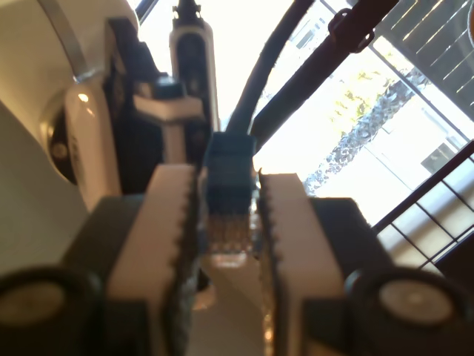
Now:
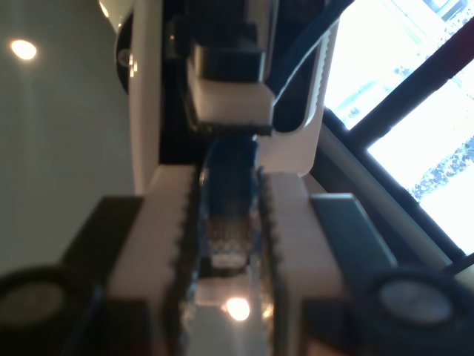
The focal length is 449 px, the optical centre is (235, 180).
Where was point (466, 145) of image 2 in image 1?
[325, 160]
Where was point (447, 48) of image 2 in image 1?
[299, 75]
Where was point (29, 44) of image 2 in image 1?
out of view
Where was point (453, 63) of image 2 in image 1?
[306, 88]
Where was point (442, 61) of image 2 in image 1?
[296, 86]
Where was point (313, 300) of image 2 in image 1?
on the gripper
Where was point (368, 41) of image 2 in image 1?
[231, 70]
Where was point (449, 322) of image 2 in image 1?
on the gripper
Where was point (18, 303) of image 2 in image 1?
on the gripper
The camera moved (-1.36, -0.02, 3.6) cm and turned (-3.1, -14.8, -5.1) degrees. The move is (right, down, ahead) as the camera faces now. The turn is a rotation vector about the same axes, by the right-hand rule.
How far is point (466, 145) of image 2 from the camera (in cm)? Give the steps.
In image 1: (325, 160)
Lens distortion: small
Corrected for the turn = (325, 160) rotated by (3.1, 14.8, 5.1) degrees = (459, 147)
Shift in x = 459 - 466 = -7 px, too small to triangulate
Depth ~ 257.4 cm
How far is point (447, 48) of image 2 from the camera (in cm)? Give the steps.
In image 1: (299, 75)
Lens distortion: small
Corrected for the turn = (299, 75) rotated by (3.1, 14.8, 5.1) degrees = (438, 52)
Shift in x = 438 - 447 = -9 px, too small to triangulate
Depth ~ 216.1 cm
